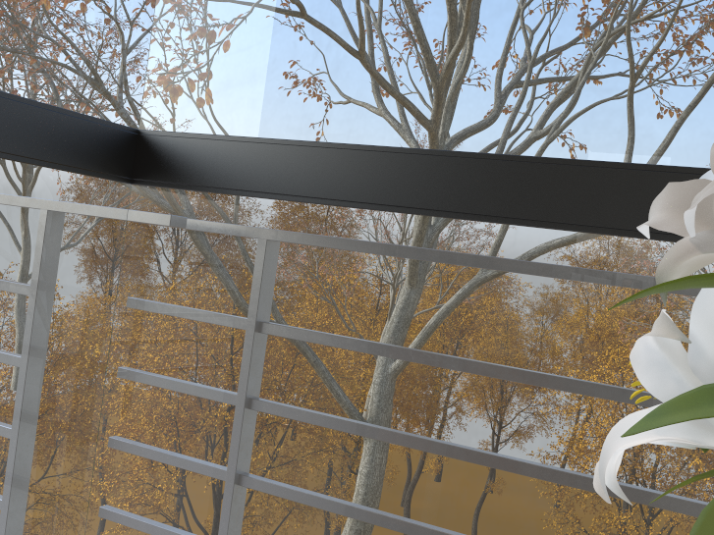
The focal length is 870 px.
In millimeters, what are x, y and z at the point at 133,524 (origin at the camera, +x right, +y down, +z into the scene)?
(-1525, 1755, 5995)

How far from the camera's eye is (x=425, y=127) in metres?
12.3

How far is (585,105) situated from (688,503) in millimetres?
2360

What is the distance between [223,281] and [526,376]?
891 centimetres

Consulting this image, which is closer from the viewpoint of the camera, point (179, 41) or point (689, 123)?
point (689, 123)

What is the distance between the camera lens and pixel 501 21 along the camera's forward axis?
3.56 meters

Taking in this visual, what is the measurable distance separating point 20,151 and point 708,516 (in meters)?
1.13

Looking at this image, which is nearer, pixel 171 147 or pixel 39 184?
pixel 171 147

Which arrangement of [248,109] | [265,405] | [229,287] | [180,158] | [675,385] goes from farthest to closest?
1. [229,287]
2. [265,405]
3. [248,109]
4. [180,158]
5. [675,385]

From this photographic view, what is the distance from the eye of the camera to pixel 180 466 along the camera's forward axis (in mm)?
6100

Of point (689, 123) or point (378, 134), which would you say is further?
point (378, 134)

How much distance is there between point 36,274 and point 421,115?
7348mm

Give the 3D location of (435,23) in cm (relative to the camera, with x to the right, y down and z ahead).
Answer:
(33, -103, 366)

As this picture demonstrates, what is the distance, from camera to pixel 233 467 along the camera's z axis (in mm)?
6010

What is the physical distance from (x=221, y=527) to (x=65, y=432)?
4750 centimetres

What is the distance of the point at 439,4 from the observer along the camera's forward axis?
3.61 metres

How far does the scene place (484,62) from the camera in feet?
11.9

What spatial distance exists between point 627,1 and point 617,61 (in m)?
11.8

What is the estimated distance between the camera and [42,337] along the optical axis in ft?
19.9

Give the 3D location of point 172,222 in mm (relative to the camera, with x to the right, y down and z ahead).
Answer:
(-1355, -332, 6460)

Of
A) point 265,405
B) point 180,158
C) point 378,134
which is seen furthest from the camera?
point 265,405

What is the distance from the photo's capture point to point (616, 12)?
13.5 meters

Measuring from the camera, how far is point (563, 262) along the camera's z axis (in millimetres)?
3142
